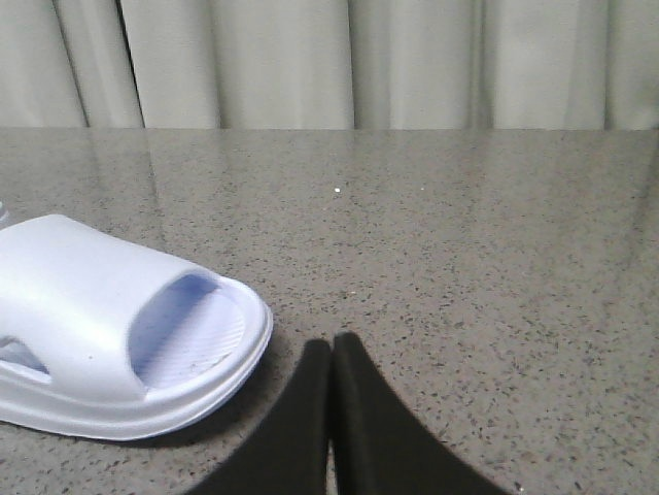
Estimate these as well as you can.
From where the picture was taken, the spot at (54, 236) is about 23.5 centimeters away.
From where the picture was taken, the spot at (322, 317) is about 26.8 centimeters away.
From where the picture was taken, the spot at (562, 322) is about 25.9 centimeters away.
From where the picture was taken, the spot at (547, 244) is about 33.6 centimeters away.
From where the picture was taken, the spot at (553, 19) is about 55.4 centimeters away.
